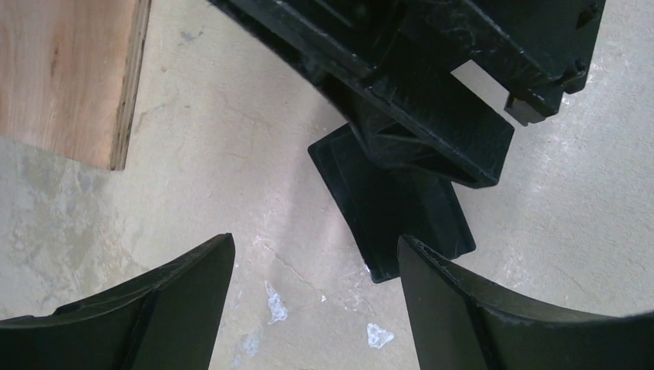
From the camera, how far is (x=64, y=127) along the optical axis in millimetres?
236

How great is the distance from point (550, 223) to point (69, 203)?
337 mm

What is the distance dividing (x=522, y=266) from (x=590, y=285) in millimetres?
36

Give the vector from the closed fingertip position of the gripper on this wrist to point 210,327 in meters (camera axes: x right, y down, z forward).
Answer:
(-0.036, 0.025, -0.031)

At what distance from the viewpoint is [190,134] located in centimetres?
22.8

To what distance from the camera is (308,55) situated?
8.3 cm

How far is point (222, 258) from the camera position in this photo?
131 millimetres

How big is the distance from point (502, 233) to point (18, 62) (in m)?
0.351

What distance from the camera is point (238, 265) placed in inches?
9.02

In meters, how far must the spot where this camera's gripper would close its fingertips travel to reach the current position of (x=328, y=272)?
0.073

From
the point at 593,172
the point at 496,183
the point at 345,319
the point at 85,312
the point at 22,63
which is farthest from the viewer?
the point at 22,63

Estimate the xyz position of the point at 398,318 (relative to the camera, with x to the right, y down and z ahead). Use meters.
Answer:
(0.041, 0.082, 0.207)

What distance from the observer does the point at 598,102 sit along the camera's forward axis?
0.559 ft

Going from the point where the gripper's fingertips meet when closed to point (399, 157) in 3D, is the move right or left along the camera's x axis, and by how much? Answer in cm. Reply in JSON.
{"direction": "right", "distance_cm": 3.7}

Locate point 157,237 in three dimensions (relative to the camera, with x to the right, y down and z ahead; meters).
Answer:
(-0.128, 0.036, 0.242)

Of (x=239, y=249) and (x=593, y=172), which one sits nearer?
(x=593, y=172)

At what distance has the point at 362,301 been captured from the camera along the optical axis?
0.211 m

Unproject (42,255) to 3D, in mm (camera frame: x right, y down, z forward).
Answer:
(-239, 56, 271)

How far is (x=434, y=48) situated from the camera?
3.49 inches

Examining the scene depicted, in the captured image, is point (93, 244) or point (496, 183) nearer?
point (496, 183)

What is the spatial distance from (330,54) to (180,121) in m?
0.183

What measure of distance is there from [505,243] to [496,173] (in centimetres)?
10.8

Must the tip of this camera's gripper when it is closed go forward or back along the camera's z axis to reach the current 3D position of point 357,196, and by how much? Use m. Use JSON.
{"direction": "forward", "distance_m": 0.044}

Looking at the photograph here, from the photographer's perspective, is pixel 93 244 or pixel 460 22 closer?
pixel 460 22

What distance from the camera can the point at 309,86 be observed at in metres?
0.205

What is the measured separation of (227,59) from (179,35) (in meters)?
0.041

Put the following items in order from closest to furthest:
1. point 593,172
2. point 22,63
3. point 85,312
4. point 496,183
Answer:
point 85,312 → point 496,183 → point 593,172 → point 22,63
